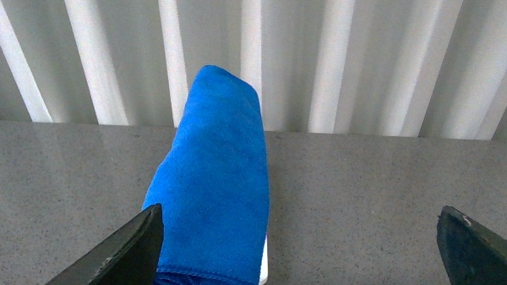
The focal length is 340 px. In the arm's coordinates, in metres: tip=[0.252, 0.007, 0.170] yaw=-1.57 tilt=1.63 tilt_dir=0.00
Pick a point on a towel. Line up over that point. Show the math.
Towel: pixel (217, 185)
Where the gripper would land: below the picture
Offset right in the picture: about -0.051 m
Offset up in the picture: about 0.184 m
Picture right, in the arm's axes = (cos(yaw), sin(yaw)) = (cos(-1.57), sin(-1.57)) = (0.001, -1.000)
Picture up, in the arm's axes = (-sin(yaw), cos(yaw)) = (1.000, 0.001)
Move = offset right * picture right + offset up * picture up = -0.051 * (0.001, -1.000) + 0.184 * (1.000, 0.001) = (0.184, 0.051) m
Goal = tip + move = (0.252, 0.007) + (0.184, 0.051) = (0.436, 0.058) m
Distance to move = sqrt(0.184^2 + 0.051^2) = 0.191 m
Lined up already (within 0.02 m)? 0.191 >= 0.02, so no
